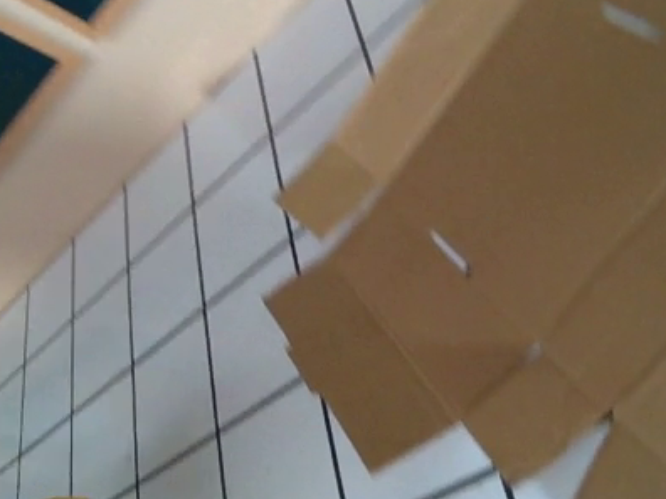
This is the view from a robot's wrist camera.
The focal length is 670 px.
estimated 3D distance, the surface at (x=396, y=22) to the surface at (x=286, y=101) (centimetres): 11
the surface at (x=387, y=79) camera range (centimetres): 43
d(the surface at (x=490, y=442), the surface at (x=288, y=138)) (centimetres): 28
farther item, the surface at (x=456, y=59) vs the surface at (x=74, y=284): surface at (x=74, y=284)
